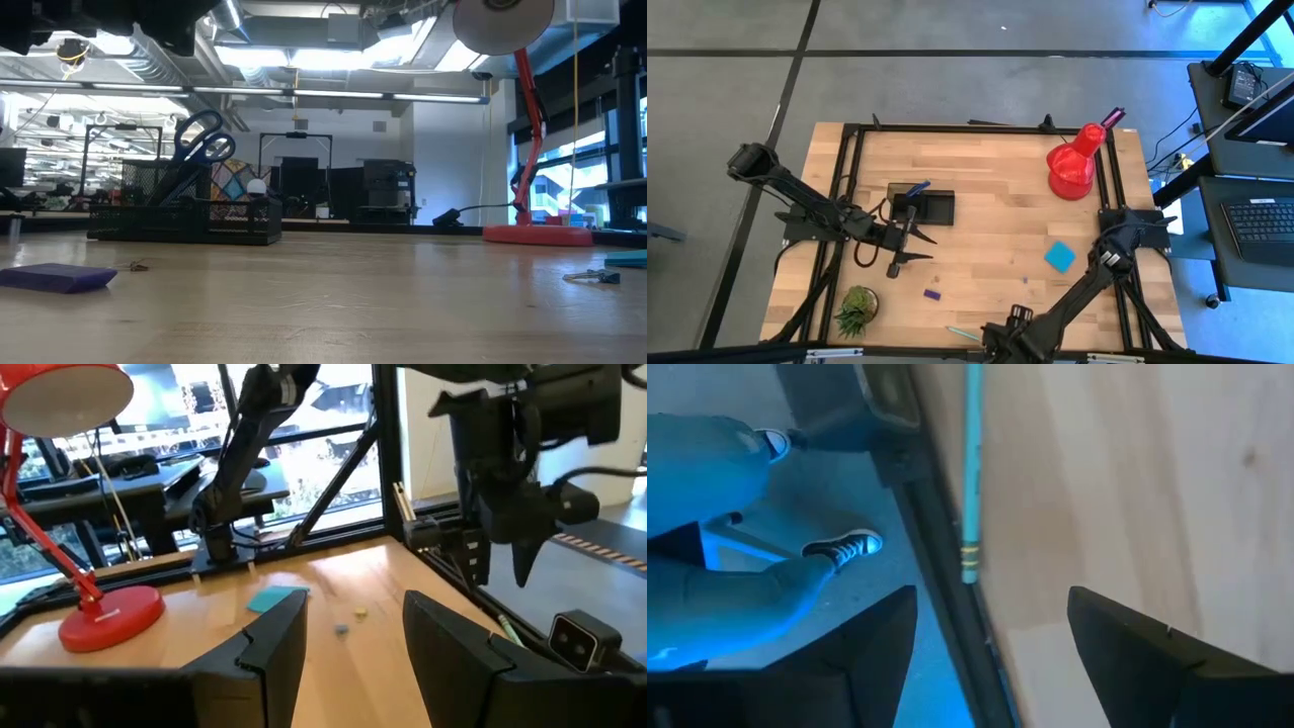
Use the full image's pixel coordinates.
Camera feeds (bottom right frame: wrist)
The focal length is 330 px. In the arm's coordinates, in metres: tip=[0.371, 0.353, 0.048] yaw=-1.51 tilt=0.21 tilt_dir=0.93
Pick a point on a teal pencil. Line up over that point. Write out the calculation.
Teal pencil: pixel (971, 476)
Spot straight below the gripper: (1007, 560)
Gap right in the image ≈ -0.017 m
Gap up in the image ≈ 0.040 m
Image right, in the arm's axes = (cos(yaw), sin(yaw)) = (cos(-1.51), sin(-1.51)) = (0.061, -0.998)
Image up, in the arm's axes = (-sin(yaw), cos(yaw)) = (0.998, 0.061)
Move = gap right · image right + gap up · image up = -0.017 · (0.061, -0.998) + 0.040 · (0.998, 0.061) = (0.039, 0.019) m
Goal = tip + move = (0.371, 0.353) + (0.039, 0.019) = (0.410, 0.372) m
Distance to move = √(0.039² + 0.019²) = 0.043 m
Lined up already (within 0.02 m)? 0.043 ≥ 0.02, so no
